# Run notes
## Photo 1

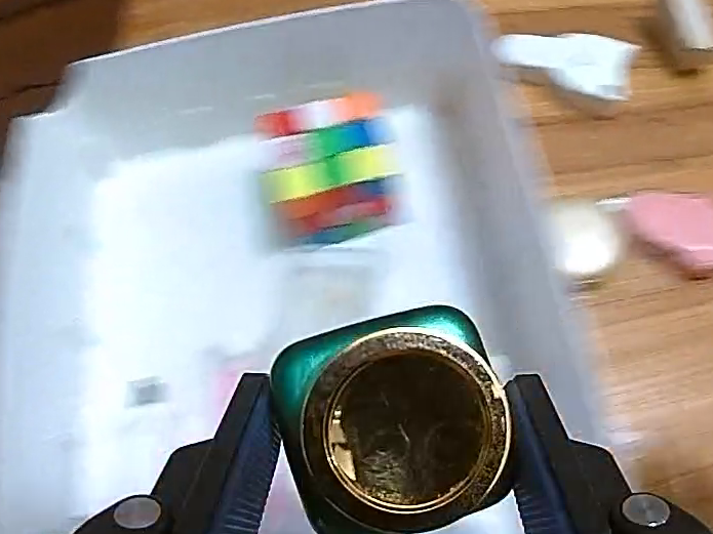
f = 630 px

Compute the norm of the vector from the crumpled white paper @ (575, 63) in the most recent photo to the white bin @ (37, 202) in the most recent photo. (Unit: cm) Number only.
31.7

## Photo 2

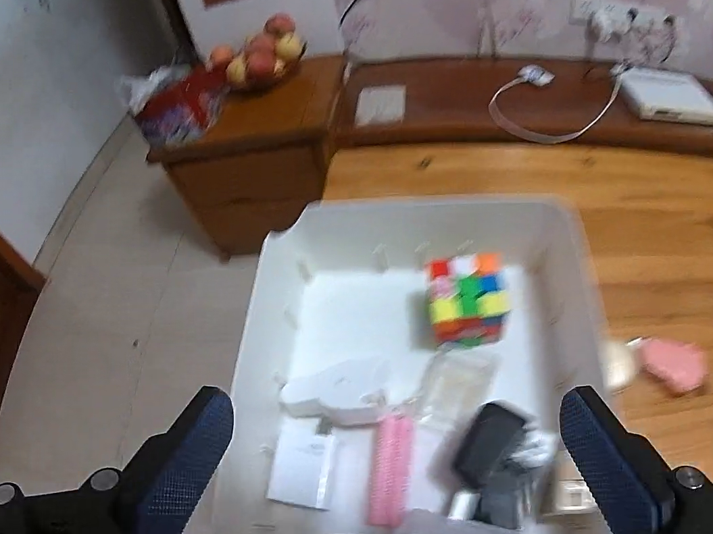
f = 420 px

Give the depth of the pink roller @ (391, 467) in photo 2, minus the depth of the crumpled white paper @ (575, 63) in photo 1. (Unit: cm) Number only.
-9.6

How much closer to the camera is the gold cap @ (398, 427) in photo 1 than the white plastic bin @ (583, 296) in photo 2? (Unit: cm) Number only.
17.3

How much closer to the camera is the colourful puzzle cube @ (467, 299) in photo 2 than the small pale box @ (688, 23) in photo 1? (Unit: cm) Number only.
5.9

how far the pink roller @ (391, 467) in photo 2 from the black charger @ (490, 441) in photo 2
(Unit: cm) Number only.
7.4

